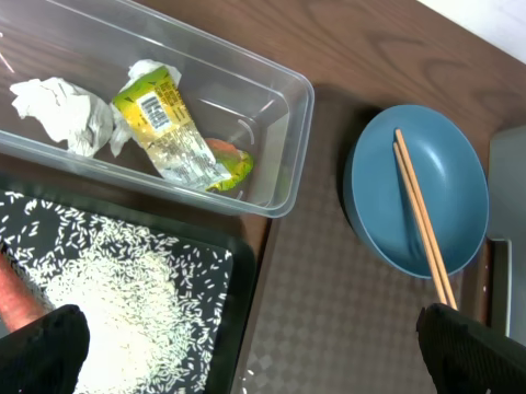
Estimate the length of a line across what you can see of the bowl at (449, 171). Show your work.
Actual size ≈ 18.8 cm
Edge pixels: (381, 257), (458, 128)
Size in pixels = √((458 − 381)² + (257 − 128)²) = 150 px
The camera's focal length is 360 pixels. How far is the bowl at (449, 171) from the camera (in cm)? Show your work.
Distance = focal length × actual size ÷ size in pixels = 360 × 18.8 ÷ 150 = 45.1 cm
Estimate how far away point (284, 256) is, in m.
0.387
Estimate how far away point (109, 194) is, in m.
0.336
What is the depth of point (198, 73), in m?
0.337
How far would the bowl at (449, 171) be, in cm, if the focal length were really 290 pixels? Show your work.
Distance = focal length × actual size ÷ size in pixels = 290 × 18.8 ÷ 150 = 36.3 cm
